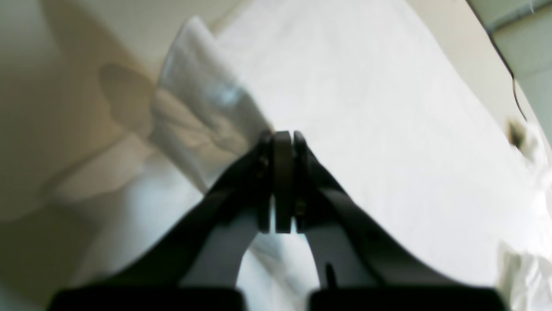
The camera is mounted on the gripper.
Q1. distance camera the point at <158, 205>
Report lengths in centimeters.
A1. 12.4

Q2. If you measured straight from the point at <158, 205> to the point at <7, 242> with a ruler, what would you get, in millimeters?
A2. 57

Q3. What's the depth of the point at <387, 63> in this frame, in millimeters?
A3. 249

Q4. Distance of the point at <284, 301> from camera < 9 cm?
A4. Nope.

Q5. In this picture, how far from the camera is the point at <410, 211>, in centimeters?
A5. 21.3

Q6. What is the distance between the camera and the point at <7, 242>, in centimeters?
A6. 9.6

